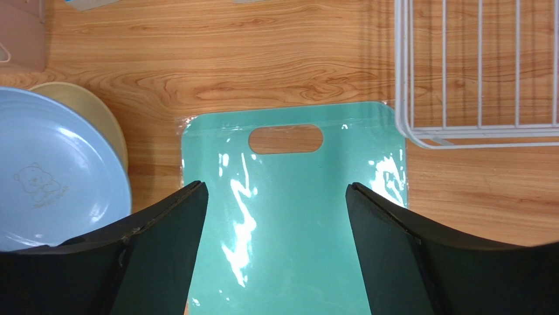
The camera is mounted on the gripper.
the blue plate seen at 64,185 lateral side vs the fingertips:
left
the tan plate seen at 67,93 L/R of the jaws:
left
the teal cutting board seen at 276,268 range from camera:
318 mm
forward gripper travel left to the blue plate seen at 64,185:
93 mm
